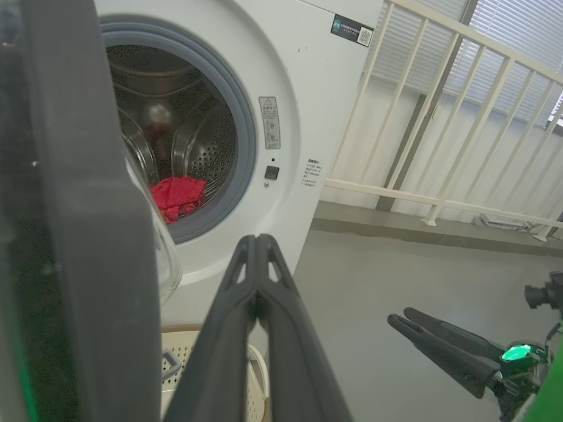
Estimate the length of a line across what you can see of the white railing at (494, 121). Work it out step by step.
True size ≈ 78.5 cm
Opposite edges: (461, 210), (520, 53)
Size in pixels = √((520 - 461)² + (210 - 53)²) = 168 px
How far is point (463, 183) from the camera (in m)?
1.567
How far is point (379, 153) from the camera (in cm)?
145.7
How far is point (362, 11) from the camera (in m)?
0.402
